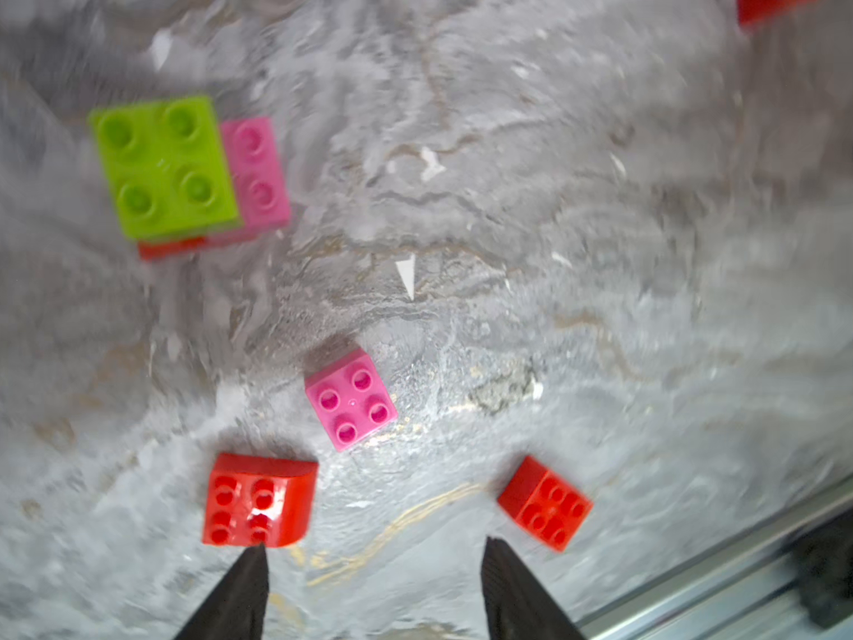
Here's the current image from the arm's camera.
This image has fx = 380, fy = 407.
**Question:** The red curved lego, left of the hand or right of it?
**Answer:** left

**Question:** What direction, left or right, puts the gripper in line with the pink brick at <350, 399>?
**Answer:** left

**Question:** how far to the lime green brick at <164, 166> from gripper tips in each direction
I need it in centimeters. No need to be exact.
**Answer:** left: 6 centimeters, up: 8 centimeters and forward: 5 centimeters

**Question:** Distance of the pink brick at <350, 399> from the lens in centimeters? No need to be exact.
**Answer:** about 16 centimeters

**Question:** Depth to the red curved lego, please. I need it in centimeters. No need to be exact.
**Answer:** about 16 centimeters

